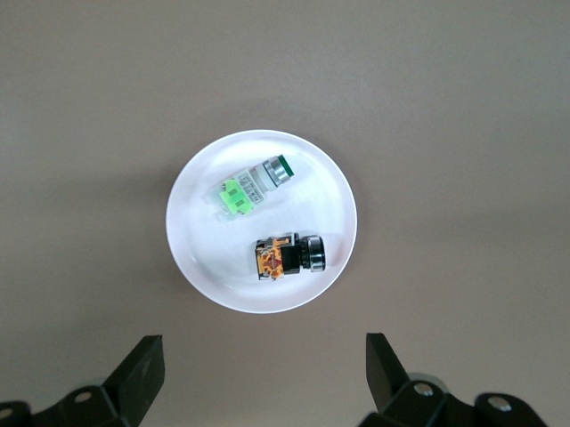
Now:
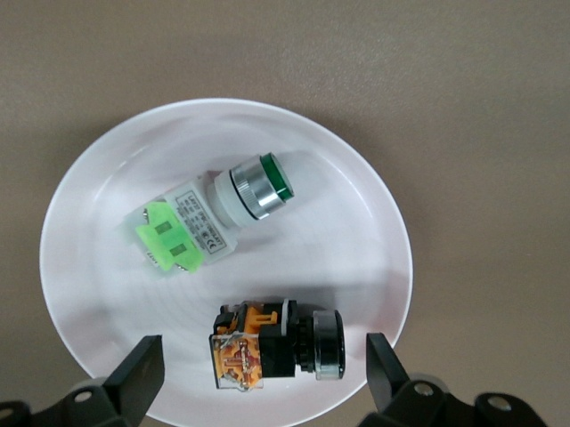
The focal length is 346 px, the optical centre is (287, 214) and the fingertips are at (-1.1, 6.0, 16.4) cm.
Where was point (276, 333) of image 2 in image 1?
[289, 245]
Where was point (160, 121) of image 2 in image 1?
[227, 142]
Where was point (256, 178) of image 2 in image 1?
[277, 166]
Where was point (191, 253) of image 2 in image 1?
[246, 204]
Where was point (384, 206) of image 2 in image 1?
[340, 180]
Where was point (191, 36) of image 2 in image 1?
[237, 100]
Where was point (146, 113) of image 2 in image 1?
[220, 139]
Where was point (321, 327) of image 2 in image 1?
[312, 244]
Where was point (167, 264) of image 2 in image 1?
[234, 211]
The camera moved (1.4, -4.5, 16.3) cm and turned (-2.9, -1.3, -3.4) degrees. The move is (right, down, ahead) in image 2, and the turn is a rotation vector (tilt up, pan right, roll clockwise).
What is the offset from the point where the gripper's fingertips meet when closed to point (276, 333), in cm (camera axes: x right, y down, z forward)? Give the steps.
Match in image 1: (289, 245)
Lens distortion: small
With the camera's turn undone = (289, 245) rotated by (2.9, 1.3, 3.4) degrees = (296, 228)
Shift in y = 228 − 333 = -105 px
Pixels from centre = 228 − 214 = 14 px
Depth = (focal length × move down − pixels from centre × move ahead) ÷ shift = (346 × (-4.5) − 14 × 16.3) ÷ (-105) = (-1557 − 228.2) ÷ (-105) = -1785.2 ÷ (-105) = 17.0 cm
Right of the camera = (x − centre x) × depth ÷ focal length = (276 − 287) × 17.0 ÷ 346 = -0.5 cm
Down from the camera = (y − centre y) × depth ÷ focal length = (333 − 214) × 17.0 ÷ 346 = 5.8 cm
From the fingertips = (right, down, depth) − fingertips = (-0.5, 5.8, 17.0) − (-1.1, 6.0, 16.4) = (0.6, -0.2, 0.6) cm
Is that point where the fingertips would close? maybe
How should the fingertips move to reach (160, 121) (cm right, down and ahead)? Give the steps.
Match in image 1: (227, 142)
Lens distortion: small
With the camera's turn undone = (227, 142) rotated by (2.9, 1.3, 3.4) degrees = (239, 121)
Shift in x = 239 − 160 = 79 px
Pixels from centre = 239 − 287 = -48 px
Depth = (focal length × move right − pixels from centre × move ahead) ÷ shift = (346 × 1.4 − (-48) × 16.3) ÷ 79 = (484.4 − (-782.4)) ÷ 79 = 1266.8 ÷ 79 = 16.0 cm
Right of the camera = (x − centre x) × depth ÷ focal length = (160 − 287) × 16.0 ÷ 346 = -5.9 cm
Down from the camera = (y − centre y) × depth ÷ focal length = (121 − 214) × 16.0 ÷ 346 = -4.3 cm
From the fingertips = (right, down, depth) − fingertips = (-5.9, -4.3, 16.0) − (-1.1, 6.0, 16.4) = (-4.8, -10.3, -0.4) cm
Is that point where the fingertips would close? no
